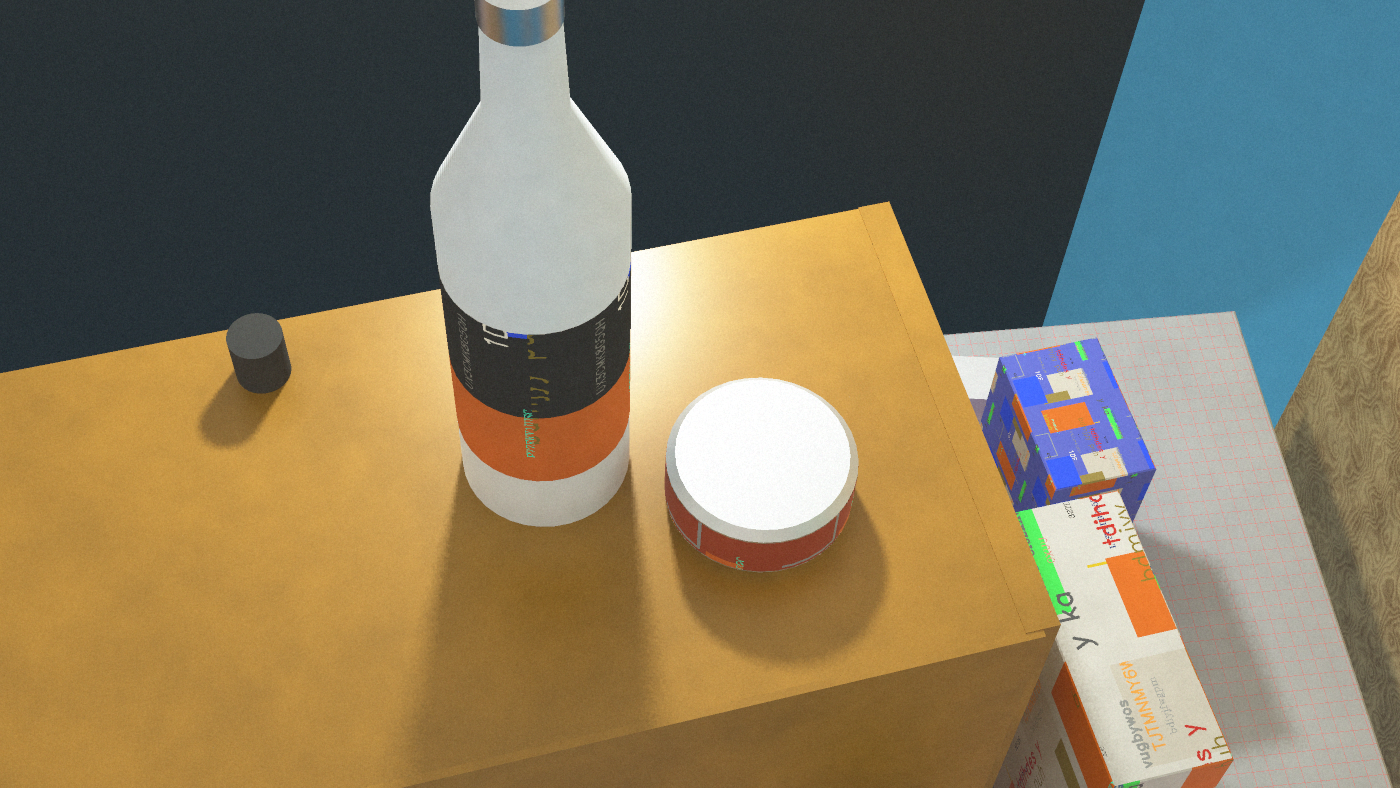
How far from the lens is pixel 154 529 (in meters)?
0.867

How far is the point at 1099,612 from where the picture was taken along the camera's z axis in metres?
1.006

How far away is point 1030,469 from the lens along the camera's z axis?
1.111m

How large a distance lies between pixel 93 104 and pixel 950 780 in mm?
872

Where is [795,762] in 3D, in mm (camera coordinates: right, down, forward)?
(44, 169, 900)

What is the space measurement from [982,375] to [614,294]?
571 millimetres

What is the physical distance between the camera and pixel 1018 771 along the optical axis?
1.106 m

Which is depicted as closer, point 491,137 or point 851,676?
point 491,137

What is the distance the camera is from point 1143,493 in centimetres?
111.0

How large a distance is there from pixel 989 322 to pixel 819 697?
107.6cm

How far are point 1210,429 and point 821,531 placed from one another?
1.781ft

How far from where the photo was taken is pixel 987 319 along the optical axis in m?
1.871

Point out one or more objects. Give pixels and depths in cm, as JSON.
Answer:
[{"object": "can", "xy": [760, 474], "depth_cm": 85.3}, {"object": "bottle", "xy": [535, 280], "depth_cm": 72.1}]

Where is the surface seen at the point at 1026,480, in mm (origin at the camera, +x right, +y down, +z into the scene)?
(187, 50, 1122)

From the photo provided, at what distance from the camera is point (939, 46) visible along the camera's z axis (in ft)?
5.052

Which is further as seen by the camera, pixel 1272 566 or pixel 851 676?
pixel 1272 566

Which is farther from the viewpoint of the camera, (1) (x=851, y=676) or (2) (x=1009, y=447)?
(2) (x=1009, y=447)

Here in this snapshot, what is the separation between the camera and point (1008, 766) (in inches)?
44.23
